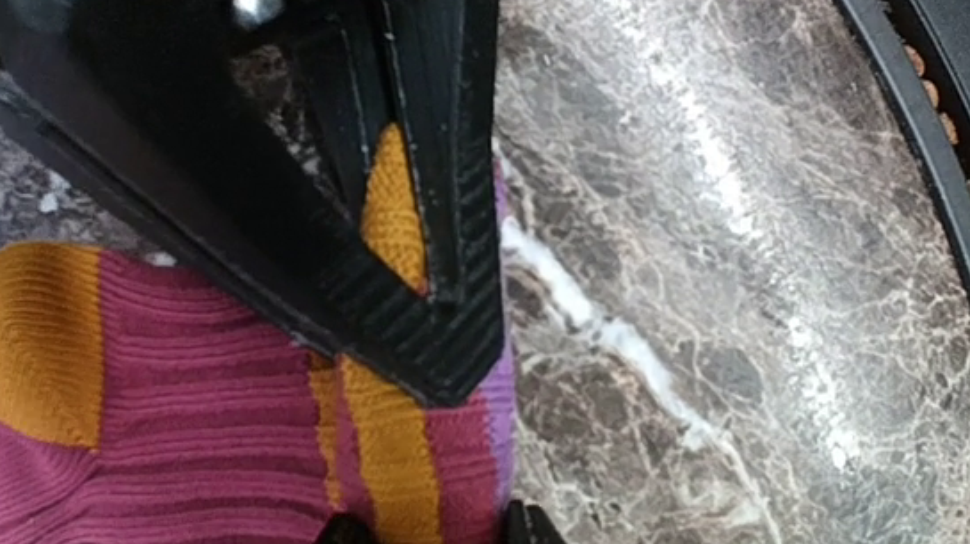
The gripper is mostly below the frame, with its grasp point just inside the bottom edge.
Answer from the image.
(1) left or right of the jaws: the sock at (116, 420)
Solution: Left
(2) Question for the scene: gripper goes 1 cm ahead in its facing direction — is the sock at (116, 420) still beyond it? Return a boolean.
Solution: True
